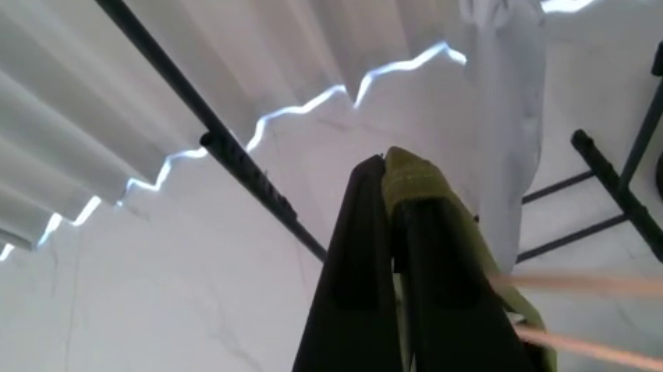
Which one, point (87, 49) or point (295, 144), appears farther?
point (295, 144)

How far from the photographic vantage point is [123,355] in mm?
1347

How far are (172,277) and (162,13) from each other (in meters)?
0.780

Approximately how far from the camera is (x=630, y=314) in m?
0.987

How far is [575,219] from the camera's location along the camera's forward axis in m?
1.122

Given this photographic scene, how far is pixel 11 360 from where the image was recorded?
1.469 metres

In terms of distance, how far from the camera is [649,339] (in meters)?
0.952

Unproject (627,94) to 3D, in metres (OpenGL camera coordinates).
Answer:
(0.837, 0.260, -1.235)

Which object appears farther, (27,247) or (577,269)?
(27,247)

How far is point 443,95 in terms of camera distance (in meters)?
1.442

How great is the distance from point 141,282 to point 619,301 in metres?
1.338

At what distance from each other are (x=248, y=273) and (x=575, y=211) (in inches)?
36.14

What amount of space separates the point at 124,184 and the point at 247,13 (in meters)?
0.797

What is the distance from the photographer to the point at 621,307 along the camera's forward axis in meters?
0.999

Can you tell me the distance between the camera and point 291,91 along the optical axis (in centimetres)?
155.9

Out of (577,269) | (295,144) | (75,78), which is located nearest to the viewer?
(577,269)

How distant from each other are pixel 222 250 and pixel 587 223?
1033mm

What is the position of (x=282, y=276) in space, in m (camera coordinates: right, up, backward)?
(-0.140, -0.261, -1.311)

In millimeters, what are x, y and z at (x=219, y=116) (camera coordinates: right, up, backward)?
(-364, 228, -1493)

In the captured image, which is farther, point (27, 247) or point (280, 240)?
point (27, 247)

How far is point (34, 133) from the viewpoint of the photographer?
1.360 metres

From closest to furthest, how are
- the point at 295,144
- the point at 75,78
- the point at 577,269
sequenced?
the point at 577,269, the point at 75,78, the point at 295,144

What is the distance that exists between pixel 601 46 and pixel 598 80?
128mm
